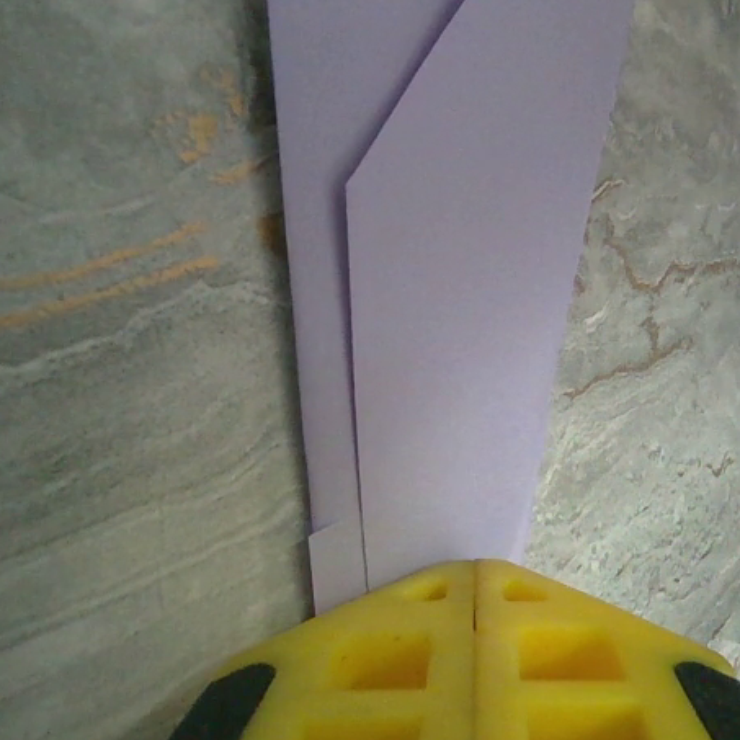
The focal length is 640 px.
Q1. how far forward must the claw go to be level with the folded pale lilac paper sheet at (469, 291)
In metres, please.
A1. around 0.016 metres

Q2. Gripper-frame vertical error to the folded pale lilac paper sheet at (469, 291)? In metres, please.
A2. up: 0.041 metres

